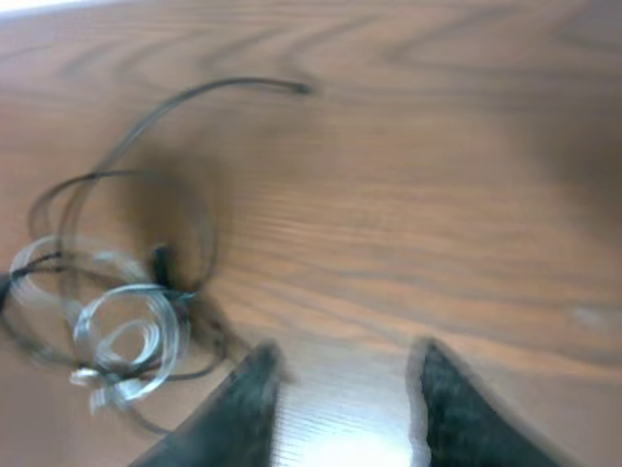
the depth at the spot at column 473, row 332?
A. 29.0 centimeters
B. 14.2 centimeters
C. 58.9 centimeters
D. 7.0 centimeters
A
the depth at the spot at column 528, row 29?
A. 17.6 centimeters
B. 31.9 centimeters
B
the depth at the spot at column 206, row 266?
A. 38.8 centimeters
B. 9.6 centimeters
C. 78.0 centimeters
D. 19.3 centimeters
A
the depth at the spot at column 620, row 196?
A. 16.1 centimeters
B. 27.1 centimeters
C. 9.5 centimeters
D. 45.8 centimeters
B
